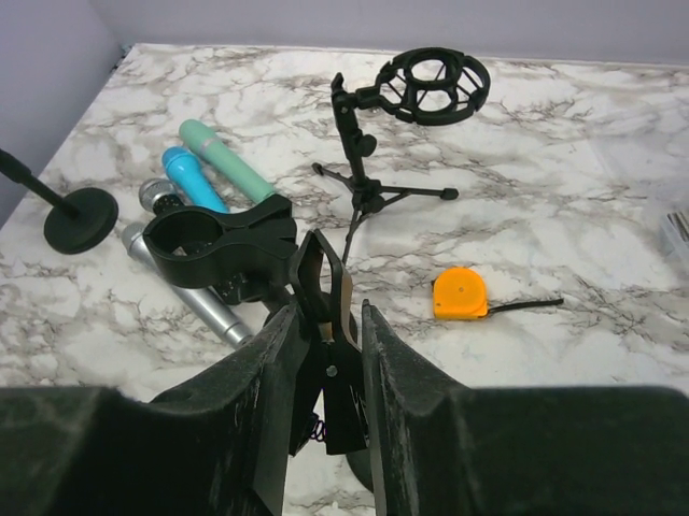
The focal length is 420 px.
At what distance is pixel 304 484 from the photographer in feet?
1.360

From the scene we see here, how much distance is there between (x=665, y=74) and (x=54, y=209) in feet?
2.926

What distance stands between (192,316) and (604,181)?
20.98 inches

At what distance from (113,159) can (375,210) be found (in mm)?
460

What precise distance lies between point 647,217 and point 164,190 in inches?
23.63

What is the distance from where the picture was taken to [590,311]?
1.459ft

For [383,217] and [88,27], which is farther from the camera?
[88,27]

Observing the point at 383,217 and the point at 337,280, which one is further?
the point at 383,217

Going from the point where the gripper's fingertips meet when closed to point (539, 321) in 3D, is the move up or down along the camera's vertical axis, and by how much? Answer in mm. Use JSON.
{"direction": "down", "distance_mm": 46}

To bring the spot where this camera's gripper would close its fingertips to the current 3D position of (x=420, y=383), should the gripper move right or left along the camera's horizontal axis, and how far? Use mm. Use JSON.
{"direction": "right", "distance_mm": 20}

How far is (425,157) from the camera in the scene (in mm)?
573

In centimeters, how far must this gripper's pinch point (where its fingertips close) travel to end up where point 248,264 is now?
15.0

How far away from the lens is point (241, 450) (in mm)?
67

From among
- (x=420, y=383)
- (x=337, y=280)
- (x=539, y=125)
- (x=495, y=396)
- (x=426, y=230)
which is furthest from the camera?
(x=539, y=125)

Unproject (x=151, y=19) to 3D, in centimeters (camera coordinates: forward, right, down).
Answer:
(77.2, -36.2, -44.5)

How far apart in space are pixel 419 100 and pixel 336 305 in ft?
0.863

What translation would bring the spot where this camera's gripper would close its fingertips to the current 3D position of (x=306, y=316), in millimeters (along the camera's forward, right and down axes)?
(4, -9, 1)

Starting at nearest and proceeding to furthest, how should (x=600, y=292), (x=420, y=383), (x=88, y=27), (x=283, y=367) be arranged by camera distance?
(x=420, y=383) → (x=283, y=367) → (x=600, y=292) → (x=88, y=27)

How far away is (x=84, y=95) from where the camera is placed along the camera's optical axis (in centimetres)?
79.4

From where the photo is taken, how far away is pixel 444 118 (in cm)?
35.8

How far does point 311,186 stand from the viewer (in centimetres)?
58.2

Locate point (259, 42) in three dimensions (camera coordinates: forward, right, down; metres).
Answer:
(0.750, -0.156, -0.390)

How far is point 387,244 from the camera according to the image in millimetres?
521

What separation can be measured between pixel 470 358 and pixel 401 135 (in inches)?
12.76

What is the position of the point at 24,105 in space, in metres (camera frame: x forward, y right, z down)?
(0.693, -0.536, -0.257)

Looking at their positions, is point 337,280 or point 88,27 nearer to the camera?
point 337,280

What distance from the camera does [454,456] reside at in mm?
38
